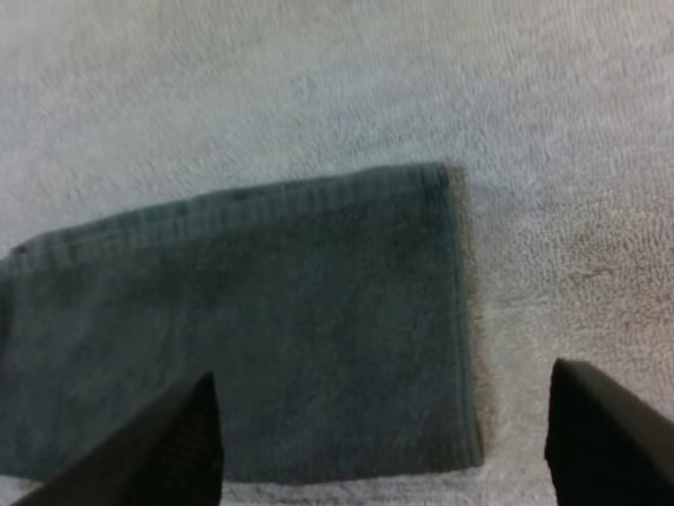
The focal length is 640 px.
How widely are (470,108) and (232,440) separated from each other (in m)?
0.192

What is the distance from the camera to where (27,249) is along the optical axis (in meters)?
0.404

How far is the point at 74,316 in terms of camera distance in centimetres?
37.0

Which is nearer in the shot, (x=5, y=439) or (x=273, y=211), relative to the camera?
(x=273, y=211)

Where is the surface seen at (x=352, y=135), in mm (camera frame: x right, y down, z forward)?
(4, -63, 316)

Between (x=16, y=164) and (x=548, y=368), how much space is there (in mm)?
359

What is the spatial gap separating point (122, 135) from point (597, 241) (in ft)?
0.904

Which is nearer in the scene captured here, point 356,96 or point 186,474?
point 186,474

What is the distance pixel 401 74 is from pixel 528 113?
6.6 cm

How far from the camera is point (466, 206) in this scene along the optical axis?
285mm

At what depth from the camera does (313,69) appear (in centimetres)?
33.3

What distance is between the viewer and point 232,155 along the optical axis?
348mm

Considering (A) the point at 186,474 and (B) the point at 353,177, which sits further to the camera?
(B) the point at 353,177

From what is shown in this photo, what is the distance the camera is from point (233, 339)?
12.57 inches

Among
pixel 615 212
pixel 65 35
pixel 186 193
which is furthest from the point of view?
pixel 65 35

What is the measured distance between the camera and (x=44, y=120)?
16.56 inches

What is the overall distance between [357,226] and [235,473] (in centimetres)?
13.3

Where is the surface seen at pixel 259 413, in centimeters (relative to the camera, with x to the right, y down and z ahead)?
(-4.0, 7.2, 30.5)

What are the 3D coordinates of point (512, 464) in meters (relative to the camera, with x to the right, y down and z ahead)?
(0.067, 0.081, 0.260)

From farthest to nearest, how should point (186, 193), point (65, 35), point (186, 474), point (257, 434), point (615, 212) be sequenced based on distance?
point (65, 35) → point (186, 193) → point (257, 434) → point (615, 212) → point (186, 474)

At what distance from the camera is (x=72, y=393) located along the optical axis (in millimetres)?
359

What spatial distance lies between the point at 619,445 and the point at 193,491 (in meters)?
0.062

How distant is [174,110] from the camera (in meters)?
0.372
